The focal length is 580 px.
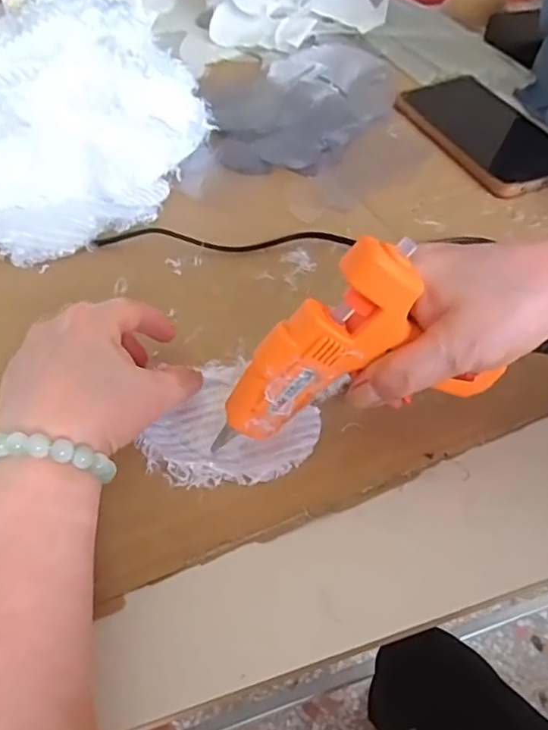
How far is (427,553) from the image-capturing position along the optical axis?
0.962ft

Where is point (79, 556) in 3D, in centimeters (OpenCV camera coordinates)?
(-8.1, 8.0, 22.4)

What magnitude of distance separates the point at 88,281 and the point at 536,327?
289 mm

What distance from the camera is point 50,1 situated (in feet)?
1.480

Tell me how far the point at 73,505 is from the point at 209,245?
259 mm

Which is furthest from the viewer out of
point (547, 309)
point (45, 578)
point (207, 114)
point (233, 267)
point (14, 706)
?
point (207, 114)

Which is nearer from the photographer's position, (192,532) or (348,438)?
(192,532)

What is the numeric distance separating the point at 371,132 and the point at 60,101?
0.262 meters

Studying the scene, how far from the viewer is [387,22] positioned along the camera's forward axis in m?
0.679

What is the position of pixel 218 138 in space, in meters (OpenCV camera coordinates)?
(-0.051, -0.188, 0.538)

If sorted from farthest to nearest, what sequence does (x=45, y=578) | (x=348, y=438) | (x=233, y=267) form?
(x=233, y=267), (x=348, y=438), (x=45, y=578)

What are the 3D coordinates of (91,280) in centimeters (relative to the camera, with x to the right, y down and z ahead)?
(-13.1, -5.6, 41.7)

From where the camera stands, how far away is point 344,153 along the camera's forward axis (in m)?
0.532

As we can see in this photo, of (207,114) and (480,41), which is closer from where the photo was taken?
(207,114)

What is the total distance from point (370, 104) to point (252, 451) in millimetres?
392

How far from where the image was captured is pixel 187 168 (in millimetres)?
512

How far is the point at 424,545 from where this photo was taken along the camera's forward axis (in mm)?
296

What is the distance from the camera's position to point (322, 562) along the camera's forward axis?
285 millimetres

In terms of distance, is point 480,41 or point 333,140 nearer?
point 333,140

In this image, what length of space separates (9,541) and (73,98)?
35.1 centimetres

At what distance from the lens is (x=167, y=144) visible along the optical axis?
501mm

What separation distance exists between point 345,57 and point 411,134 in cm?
16.2

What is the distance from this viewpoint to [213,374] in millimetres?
353
